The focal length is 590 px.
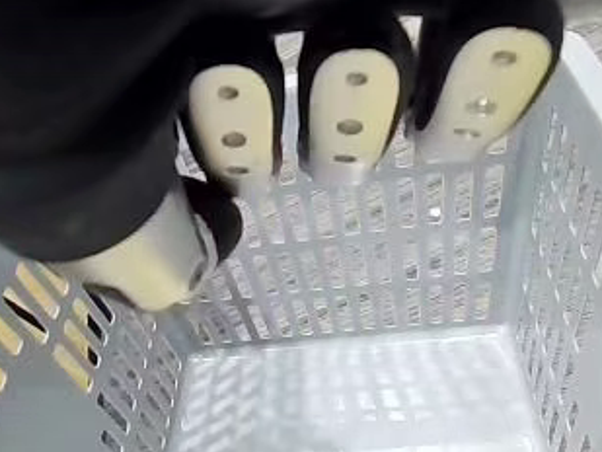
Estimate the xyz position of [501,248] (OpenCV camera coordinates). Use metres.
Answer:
(0.105, 0.011, 0.325)

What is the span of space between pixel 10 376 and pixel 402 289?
0.733 feet

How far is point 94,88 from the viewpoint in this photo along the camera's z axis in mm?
60

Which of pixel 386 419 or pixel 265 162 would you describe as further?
pixel 386 419

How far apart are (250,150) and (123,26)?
4.1 centimetres

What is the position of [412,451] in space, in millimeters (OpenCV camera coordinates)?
(61, 126, 344)

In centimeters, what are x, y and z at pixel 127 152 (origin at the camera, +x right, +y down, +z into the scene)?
(-2.1, -0.9, 7.0)

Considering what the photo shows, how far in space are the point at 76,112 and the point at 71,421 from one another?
25.4 centimetres

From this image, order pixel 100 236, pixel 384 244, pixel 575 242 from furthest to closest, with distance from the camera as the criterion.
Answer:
1. pixel 384 244
2. pixel 575 242
3. pixel 100 236

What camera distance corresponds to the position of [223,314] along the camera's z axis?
389 mm

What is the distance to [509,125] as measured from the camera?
0.314ft

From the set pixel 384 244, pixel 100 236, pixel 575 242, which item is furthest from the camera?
pixel 384 244

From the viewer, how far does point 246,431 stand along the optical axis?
0.37 metres

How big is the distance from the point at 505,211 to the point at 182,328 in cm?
21.7

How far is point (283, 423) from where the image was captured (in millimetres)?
369

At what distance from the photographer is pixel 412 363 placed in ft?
1.24

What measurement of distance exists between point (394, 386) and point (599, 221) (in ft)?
0.64

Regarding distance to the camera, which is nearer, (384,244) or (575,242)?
(575,242)

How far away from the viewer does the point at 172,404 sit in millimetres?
389

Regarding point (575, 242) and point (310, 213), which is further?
point (310, 213)

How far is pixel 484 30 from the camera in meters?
0.08

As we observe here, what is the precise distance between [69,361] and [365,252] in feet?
0.57

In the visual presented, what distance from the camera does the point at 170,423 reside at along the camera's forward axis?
383mm
